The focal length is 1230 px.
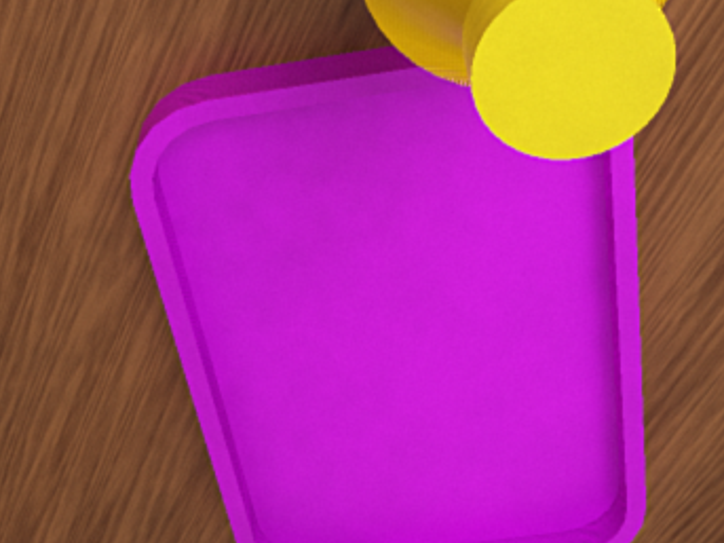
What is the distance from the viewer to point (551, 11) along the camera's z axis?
0.579ft

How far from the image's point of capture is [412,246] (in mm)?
407

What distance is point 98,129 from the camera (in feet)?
1.246

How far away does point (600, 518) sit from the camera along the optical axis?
0.484 m

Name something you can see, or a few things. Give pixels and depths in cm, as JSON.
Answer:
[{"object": "tray", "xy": [397, 326], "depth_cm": 42.6}]

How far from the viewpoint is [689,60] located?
1.226 ft
